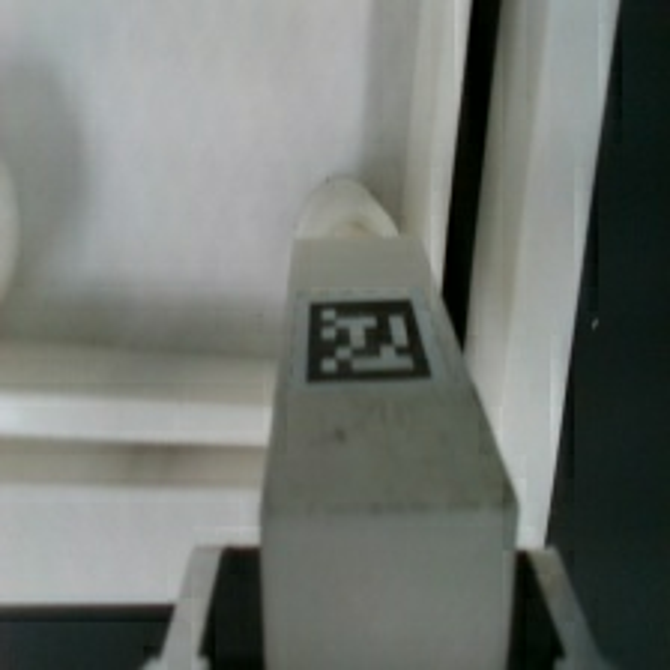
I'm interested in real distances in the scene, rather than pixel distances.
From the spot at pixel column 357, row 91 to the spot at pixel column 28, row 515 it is 117 mm.
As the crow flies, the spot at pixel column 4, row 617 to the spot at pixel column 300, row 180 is 131 mm.
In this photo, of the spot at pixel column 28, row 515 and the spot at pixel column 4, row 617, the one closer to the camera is the spot at pixel column 28, row 515.
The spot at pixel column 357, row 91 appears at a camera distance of 149 mm.
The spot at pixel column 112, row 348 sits 152 mm from the camera.
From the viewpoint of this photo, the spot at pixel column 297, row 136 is 149 mm away.
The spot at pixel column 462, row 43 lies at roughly 147 mm from the camera.
